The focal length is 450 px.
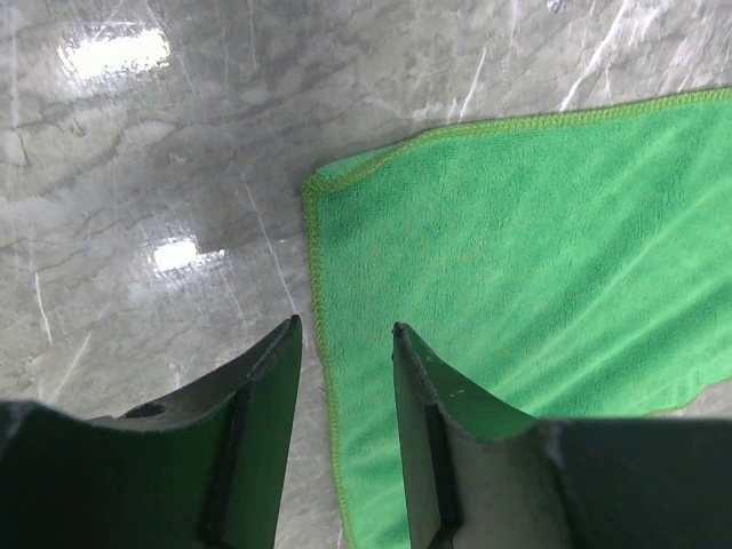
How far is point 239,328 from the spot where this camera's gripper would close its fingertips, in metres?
0.073

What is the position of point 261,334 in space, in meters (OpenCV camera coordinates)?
(-0.048, 0.026, 0.207)

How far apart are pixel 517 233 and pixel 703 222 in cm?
12.7

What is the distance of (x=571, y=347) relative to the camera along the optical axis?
0.271 meters

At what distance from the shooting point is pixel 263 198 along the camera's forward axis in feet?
0.591

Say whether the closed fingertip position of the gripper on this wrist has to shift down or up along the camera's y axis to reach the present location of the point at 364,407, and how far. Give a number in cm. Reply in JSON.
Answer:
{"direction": "down", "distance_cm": 5.3}

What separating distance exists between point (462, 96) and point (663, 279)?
0.594 ft

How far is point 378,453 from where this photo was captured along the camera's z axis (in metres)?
0.263

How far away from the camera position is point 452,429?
0.064m

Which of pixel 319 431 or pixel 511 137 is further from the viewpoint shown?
pixel 319 431

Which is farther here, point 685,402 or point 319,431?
point 685,402

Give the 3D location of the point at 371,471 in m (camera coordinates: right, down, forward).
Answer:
(0.004, 0.117, 0.269)

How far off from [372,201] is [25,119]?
0.414ft

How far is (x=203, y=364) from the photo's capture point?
8.07 inches

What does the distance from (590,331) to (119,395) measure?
0.258 metres

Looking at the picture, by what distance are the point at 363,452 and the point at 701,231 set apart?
238 mm

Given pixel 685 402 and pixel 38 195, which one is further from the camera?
pixel 685 402

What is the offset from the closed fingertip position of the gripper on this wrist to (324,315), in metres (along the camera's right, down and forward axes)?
(-0.013, 0.000, 0.062)

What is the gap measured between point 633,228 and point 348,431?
193mm

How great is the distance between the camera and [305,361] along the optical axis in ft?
0.726

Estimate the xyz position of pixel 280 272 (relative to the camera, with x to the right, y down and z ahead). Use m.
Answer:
(-0.037, -0.002, 0.196)

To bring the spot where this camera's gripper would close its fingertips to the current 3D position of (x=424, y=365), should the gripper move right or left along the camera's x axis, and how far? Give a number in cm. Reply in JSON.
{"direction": "right", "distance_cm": 2.0}

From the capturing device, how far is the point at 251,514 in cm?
8.7

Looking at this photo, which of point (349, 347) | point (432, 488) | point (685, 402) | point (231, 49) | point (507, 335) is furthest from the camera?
point (685, 402)

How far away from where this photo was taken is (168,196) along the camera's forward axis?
0.169m

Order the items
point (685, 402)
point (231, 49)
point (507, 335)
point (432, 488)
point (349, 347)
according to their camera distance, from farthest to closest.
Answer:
point (685, 402)
point (507, 335)
point (349, 347)
point (231, 49)
point (432, 488)

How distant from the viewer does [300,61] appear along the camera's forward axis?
0.533 feet
